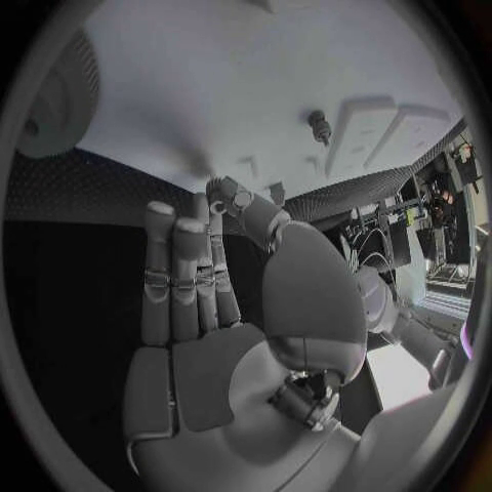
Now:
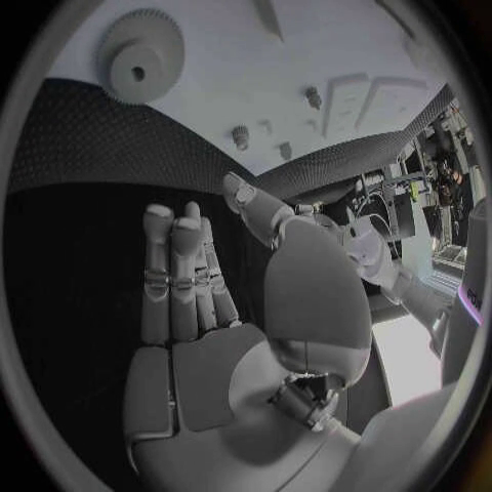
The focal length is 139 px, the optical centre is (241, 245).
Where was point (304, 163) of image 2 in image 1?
[299, 200]
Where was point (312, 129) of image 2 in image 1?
[312, 168]
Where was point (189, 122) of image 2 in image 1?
[140, 162]
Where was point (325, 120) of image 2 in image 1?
[331, 157]
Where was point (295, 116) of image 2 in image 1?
[293, 151]
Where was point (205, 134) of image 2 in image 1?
[167, 176]
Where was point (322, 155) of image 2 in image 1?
[320, 193]
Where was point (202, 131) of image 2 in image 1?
[162, 172]
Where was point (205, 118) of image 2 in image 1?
[161, 156]
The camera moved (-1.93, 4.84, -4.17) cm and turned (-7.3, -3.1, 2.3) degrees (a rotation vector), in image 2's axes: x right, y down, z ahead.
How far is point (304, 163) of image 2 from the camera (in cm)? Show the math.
In image 1: (299, 200)
Lens distortion: too large to triangulate
Depth ≈ 31.0 cm
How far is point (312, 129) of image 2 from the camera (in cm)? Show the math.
In image 1: (312, 168)
Lens distortion: too large to triangulate
Depth ≈ 17.4 cm
